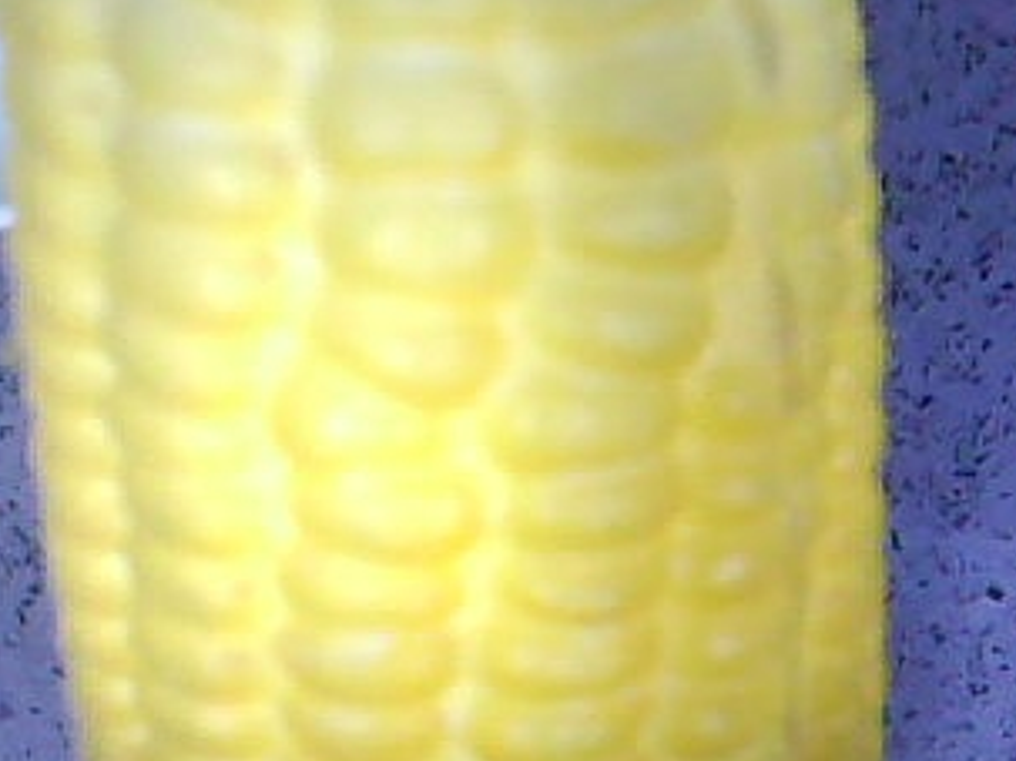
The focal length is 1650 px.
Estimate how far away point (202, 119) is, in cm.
6.9
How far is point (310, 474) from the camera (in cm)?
7.4
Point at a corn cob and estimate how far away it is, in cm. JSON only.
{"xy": [444, 239], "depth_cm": 7.0}
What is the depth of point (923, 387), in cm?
25.0
